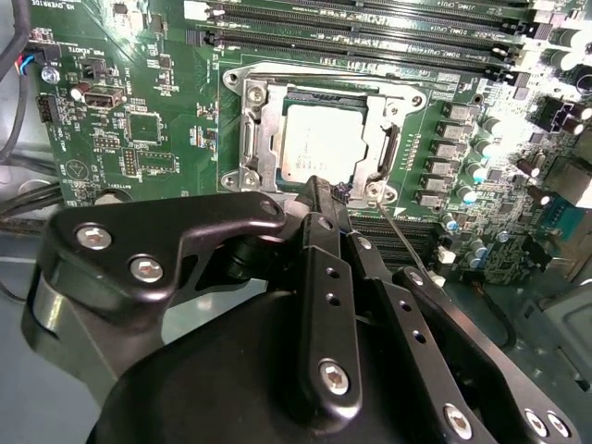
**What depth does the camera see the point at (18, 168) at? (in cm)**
21.9 cm.

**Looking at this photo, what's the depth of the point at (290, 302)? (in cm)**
8.8 cm.

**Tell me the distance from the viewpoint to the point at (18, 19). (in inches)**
6.0 in.

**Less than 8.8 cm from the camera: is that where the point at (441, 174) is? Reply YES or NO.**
NO.

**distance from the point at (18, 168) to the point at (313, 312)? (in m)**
0.228 m.

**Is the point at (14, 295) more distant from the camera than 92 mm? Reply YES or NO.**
YES.

